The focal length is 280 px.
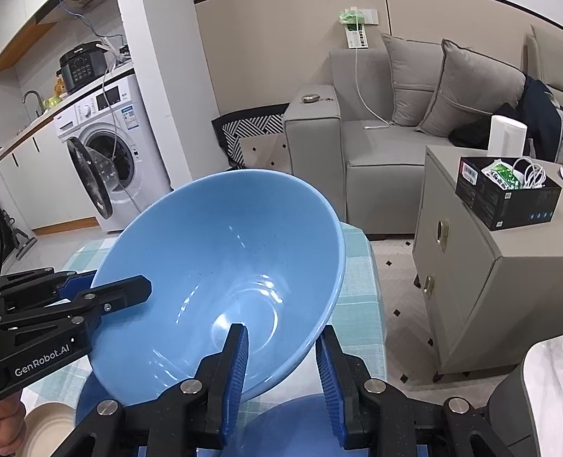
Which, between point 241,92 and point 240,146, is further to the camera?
point 240,146

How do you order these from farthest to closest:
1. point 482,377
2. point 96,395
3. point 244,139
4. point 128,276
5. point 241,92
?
point 244,139, point 241,92, point 482,377, point 96,395, point 128,276

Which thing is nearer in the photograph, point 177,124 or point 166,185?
point 177,124

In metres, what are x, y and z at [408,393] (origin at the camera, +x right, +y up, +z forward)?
(0.342, -0.427, 0.598)

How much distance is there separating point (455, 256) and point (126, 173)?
144.3cm

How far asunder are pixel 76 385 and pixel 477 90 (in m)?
1.412

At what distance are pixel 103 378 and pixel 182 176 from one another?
132.6cm

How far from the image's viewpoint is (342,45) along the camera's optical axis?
1280 mm

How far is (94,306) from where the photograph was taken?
0.128m

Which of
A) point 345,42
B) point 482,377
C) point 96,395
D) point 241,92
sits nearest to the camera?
point 96,395

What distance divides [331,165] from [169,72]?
870 millimetres

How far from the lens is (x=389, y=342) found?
29.26 inches

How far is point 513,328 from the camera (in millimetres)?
384

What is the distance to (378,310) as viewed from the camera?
0.335 m

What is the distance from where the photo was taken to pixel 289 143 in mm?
906

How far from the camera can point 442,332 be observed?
1.757 feet

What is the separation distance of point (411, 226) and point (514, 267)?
72.2cm

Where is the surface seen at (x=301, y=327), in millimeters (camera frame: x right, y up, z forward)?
(12, -57, 156)

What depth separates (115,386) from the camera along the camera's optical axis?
0.355 ft

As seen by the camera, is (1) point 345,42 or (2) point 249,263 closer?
(2) point 249,263

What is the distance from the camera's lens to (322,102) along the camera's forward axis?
3.165ft

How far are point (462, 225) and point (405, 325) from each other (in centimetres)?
44.6

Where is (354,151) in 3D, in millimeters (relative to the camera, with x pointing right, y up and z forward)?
(268, 288, 992)
